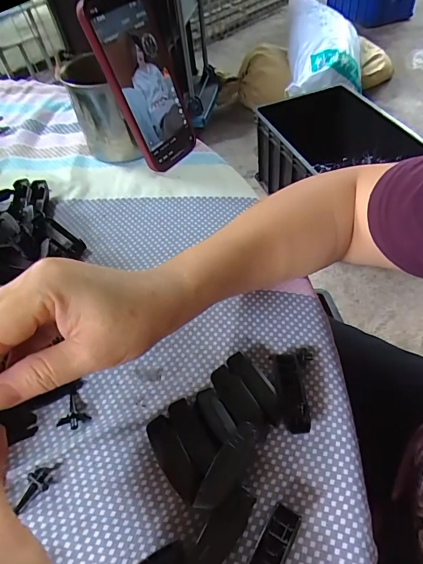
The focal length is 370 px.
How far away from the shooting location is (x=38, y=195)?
16.79 inches

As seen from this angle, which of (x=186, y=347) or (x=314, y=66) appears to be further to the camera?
(x=314, y=66)

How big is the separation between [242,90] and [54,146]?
208.3 centimetres

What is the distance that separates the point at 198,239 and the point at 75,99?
217 millimetres

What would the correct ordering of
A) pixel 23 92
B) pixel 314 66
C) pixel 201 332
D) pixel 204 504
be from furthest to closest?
pixel 314 66
pixel 23 92
pixel 201 332
pixel 204 504

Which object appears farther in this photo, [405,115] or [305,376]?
[405,115]

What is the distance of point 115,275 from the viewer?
203 millimetres

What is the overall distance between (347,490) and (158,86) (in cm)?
41.9

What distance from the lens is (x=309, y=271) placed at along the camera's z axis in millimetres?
306

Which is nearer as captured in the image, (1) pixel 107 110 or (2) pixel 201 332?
(2) pixel 201 332

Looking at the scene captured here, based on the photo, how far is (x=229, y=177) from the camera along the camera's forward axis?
1.399 ft

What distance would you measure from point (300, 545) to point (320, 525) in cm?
1.5

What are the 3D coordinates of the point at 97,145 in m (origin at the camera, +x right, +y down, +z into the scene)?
(-0.133, -0.159, 0.457)

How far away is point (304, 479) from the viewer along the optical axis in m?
0.220

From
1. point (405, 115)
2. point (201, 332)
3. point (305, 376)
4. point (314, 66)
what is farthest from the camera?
point (405, 115)

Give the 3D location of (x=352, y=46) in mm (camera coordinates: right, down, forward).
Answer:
(720, -1194, 1946)

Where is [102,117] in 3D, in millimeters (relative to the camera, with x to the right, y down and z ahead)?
(-120, -182, 434)

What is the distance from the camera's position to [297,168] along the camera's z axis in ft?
4.367

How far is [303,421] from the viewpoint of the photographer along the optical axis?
0.233 m

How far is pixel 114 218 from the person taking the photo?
1.304 feet

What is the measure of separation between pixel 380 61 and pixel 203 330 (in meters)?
2.500

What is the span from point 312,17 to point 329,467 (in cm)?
230.7

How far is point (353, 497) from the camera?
21.1cm
